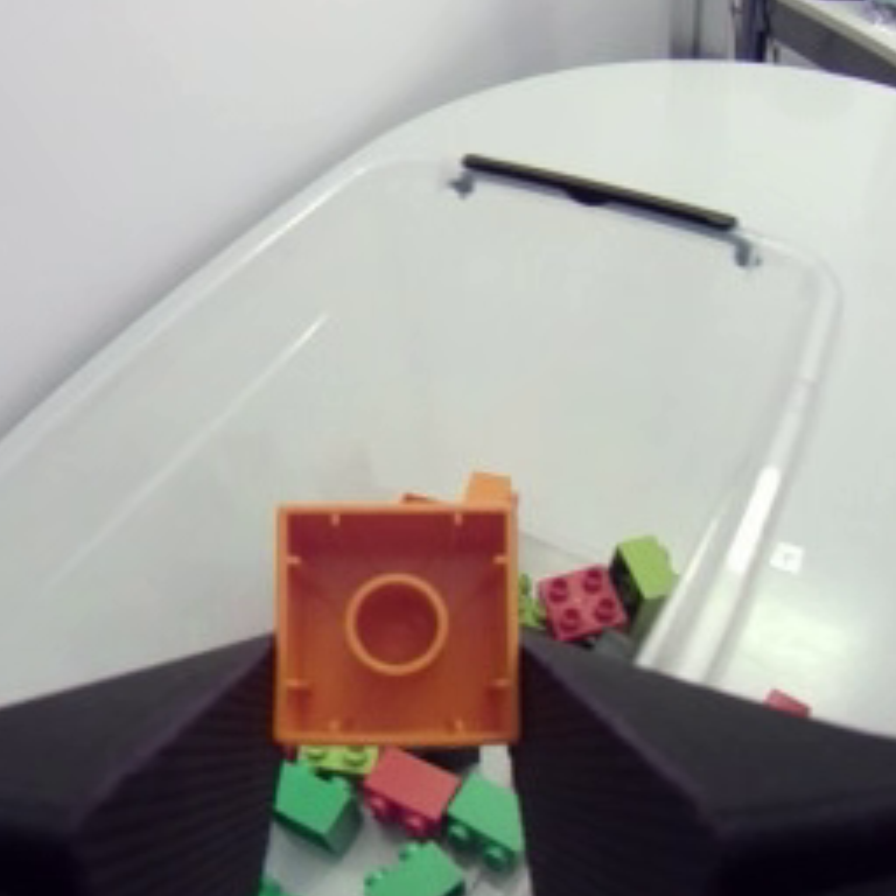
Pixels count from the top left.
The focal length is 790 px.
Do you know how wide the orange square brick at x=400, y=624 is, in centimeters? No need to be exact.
about 3 centimeters

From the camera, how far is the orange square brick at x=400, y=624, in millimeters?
about 105 millimeters

